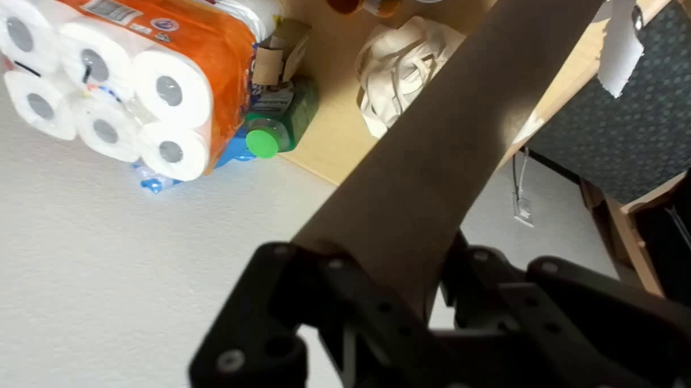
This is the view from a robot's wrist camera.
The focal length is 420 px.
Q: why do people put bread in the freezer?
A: Freezing bread slows mold and staling so it keeps longer.
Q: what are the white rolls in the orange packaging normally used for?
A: Wiping and cleaning up
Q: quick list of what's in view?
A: Paper rolls, green-capped bottle, cardboard box, cream cloth bundle, brown strip, black gripper
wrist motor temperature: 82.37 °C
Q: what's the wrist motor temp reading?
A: The wrist motor temperature is 82.37 °C.
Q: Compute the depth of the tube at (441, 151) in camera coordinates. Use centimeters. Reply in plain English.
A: I'd estimate 14.5 centimetres.
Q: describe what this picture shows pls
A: A wrist-camera view of a black gripper holding a flat brown strip, with a wooden surface holding household items and a pale wall behind it.
